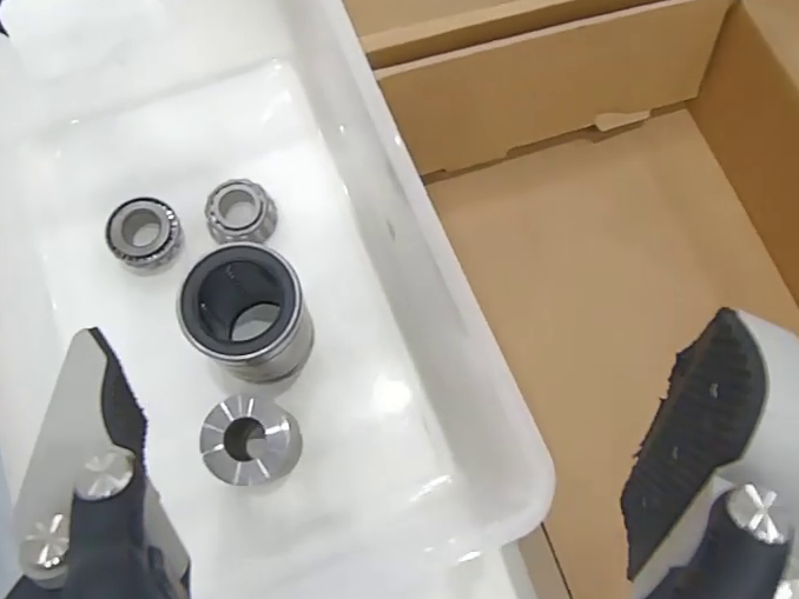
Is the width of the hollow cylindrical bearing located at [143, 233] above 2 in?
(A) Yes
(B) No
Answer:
B
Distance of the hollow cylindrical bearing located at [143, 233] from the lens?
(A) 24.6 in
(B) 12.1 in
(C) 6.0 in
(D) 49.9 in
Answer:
B
